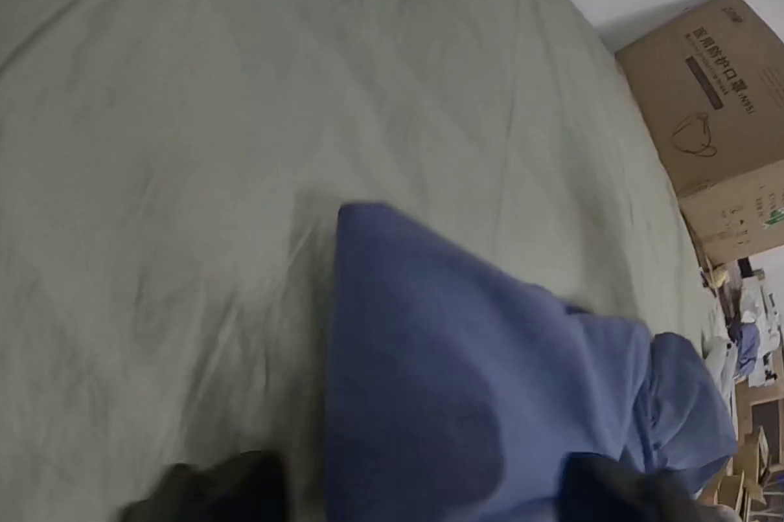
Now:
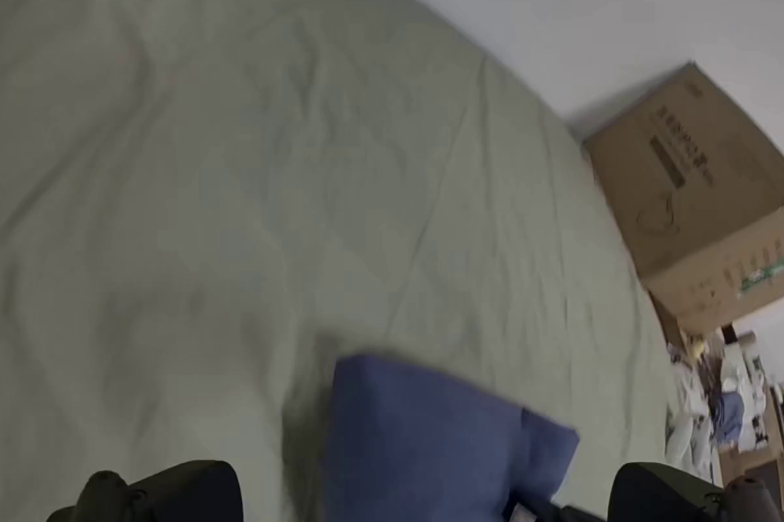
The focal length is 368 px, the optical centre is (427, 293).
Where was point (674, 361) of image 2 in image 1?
[704, 284]
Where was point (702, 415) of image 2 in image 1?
[728, 342]
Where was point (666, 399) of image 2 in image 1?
[702, 319]
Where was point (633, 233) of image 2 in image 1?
[668, 150]
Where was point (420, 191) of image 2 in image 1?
[500, 66]
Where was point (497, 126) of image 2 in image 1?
[548, 21]
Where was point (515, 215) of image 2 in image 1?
[581, 110]
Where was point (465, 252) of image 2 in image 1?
[549, 137]
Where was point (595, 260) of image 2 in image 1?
[644, 170]
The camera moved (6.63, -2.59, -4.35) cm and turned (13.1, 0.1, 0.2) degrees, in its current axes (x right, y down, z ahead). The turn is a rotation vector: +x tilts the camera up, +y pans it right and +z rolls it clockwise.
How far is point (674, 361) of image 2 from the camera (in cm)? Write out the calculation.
Same point in image 1: (704, 284)
Lens distortion: too large to triangulate
Depth by eye ≈ 75.8 cm
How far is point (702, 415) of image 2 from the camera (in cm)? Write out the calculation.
Same point in image 1: (728, 342)
Lens distortion: too large to triangulate
Depth by eye ≈ 67.4 cm
